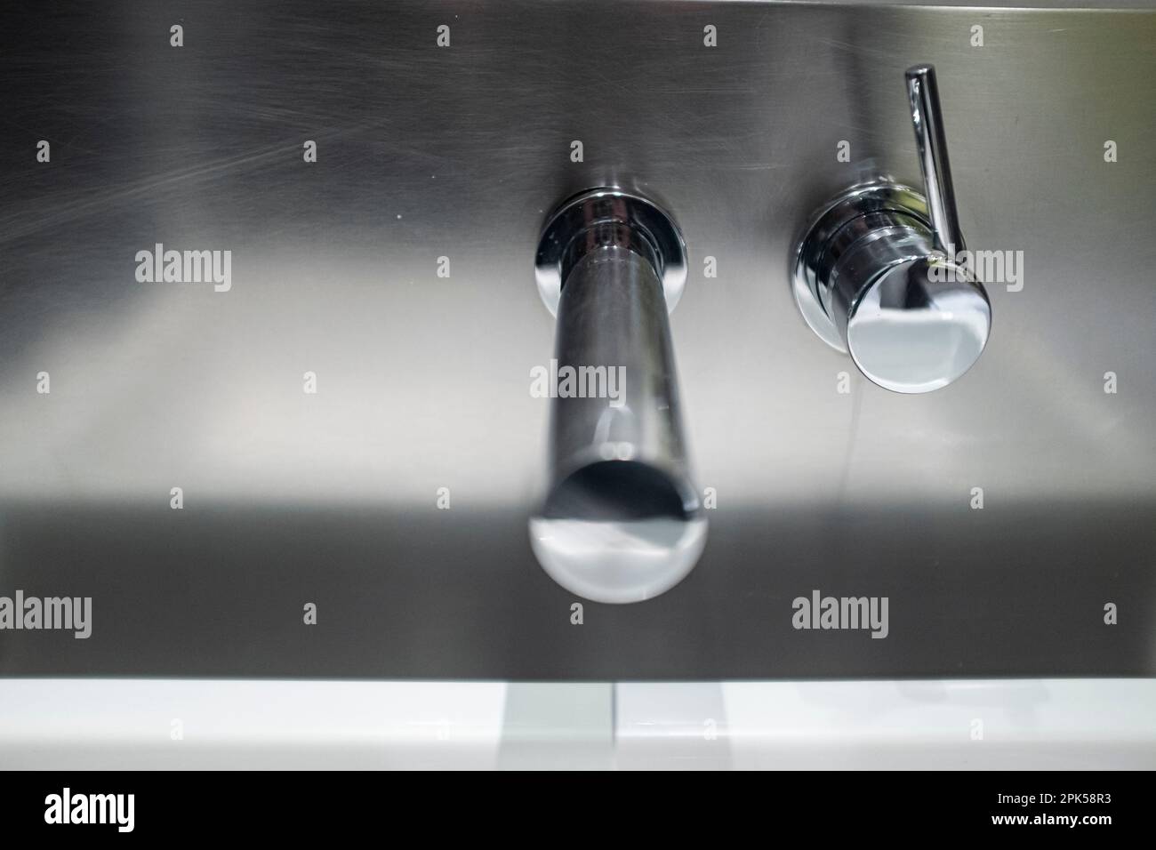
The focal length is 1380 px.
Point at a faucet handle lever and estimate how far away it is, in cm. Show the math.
Position in the image: (935, 157)
Edge pixels: (918, 65), (951, 257)
Span in pixels = sqrt((951 - 918)**2 + (257 - 65)**2) = 195 px
Actual span ~ 6.7 cm
Distance from the camera = focal length * actual span / span in pixels = 1380 * 6.7 / 195 = 47.4 cm
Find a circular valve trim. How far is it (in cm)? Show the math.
Position in the image: (832, 226)
Edge pixels: (800, 311), (883, 180)
Span in pixels = sqrt((883 - 800)**2 + (311 - 180)**2) = 155 px
Actual span ~ 6.1 cm
Distance from the camera = focal length * actual span / span in pixels = 1380 * 6.1 / 155 = 54.3 cm
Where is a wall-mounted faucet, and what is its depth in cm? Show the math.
Position in the image: (616, 404)
Edge pixels: (609, 188), (623, 602)
Span in pixels = sqrt((623 - 609)**2 + (602 - 188)**2) = 414 px
Actual span ~ 11.7 cm
Distance from the camera = focal length * actual span / span in pixels = 1380 * 11.7 / 414 = 39.0 cm
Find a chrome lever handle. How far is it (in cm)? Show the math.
Position in the image: (897, 268)
Edge pixels: (895, 391), (909, 69)
Span in pixels = sqrt((909 - 895)**2 + (391 - 69)**2) = 322 px
Actual span ~ 11.0 cm
Distance from the camera = focal length * actual span / span in pixels = 1380 * 11.0 / 322 = 47.1 cm
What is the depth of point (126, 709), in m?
0.599
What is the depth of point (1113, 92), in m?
0.536
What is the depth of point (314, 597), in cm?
61.9
